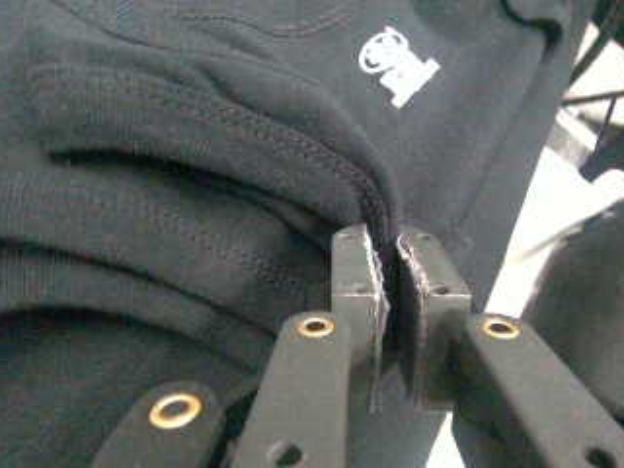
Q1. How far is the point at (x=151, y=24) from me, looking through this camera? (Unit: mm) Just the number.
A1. 89

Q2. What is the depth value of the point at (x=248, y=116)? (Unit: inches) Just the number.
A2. 3.3

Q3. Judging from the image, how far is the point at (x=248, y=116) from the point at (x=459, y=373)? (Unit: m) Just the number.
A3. 0.062

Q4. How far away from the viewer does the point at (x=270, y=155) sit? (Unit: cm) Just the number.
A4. 8.7

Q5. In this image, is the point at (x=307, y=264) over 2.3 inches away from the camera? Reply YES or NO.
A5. YES

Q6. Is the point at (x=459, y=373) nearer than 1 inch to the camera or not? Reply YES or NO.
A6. NO

